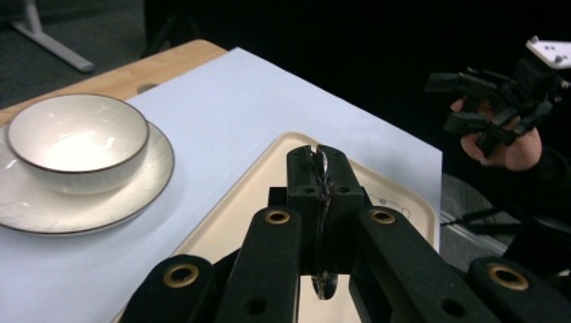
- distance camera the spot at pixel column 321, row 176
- Maybe 9.3 centimeters.
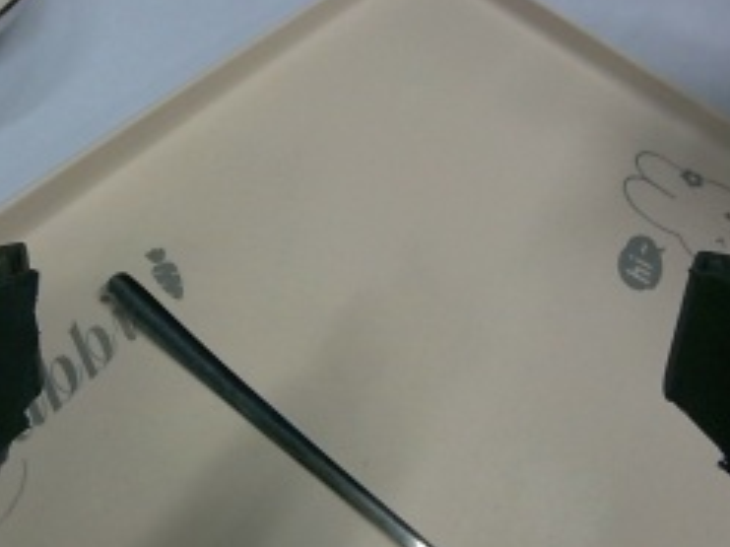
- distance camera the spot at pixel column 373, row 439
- Maybe 19.9 centimeters.
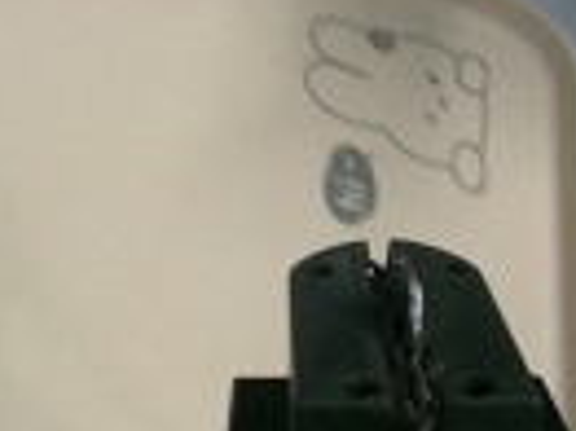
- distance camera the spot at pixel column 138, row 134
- Maybe 29.1 centimeters.
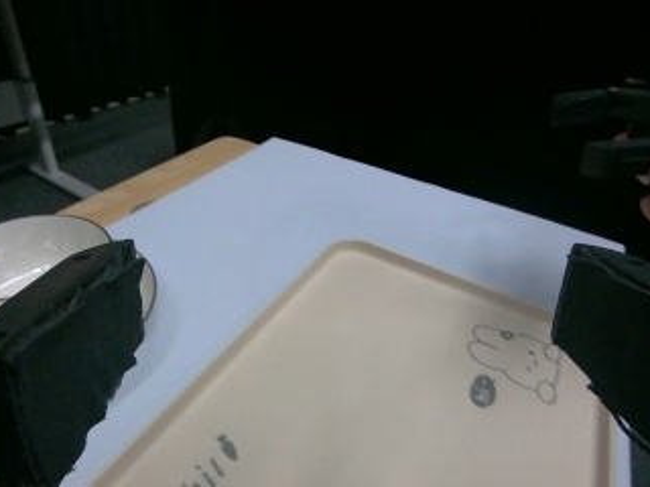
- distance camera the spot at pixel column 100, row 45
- Maybe 215.4 centimeters.
